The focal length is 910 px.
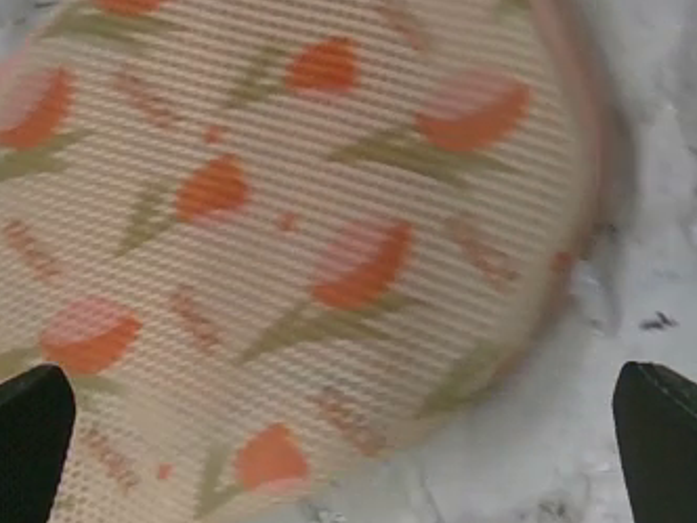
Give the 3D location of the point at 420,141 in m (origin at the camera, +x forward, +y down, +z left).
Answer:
(0.226, -0.030, -0.018)

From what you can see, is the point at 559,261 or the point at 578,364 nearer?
the point at 559,261

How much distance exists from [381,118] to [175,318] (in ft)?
0.25

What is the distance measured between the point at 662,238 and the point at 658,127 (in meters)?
0.03

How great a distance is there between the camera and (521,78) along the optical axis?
8.60 inches

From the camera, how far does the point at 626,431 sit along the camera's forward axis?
0.15 metres

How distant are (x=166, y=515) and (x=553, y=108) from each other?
5.75 inches

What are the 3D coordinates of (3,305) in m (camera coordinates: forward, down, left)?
(0.260, 0.012, 0.097)

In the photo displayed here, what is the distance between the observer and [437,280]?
21.5cm

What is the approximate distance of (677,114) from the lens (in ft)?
0.75

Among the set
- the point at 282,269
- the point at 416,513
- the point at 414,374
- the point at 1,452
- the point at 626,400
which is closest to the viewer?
the point at 1,452

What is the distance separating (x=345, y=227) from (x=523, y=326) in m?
0.05

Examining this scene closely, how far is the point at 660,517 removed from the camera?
128 millimetres

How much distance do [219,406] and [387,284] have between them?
5.5 cm

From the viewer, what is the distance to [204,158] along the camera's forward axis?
250mm

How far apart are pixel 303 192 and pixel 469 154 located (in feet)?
0.15

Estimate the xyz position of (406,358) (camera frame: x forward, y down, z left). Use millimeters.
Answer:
(214, 23, -14)

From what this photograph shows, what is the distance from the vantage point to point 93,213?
10.12 inches

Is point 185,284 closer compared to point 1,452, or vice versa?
point 1,452

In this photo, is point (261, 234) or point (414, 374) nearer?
point (414, 374)

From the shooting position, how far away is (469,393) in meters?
0.21

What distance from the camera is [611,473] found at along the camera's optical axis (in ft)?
0.76

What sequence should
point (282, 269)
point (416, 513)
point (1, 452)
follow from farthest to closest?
point (416, 513)
point (282, 269)
point (1, 452)
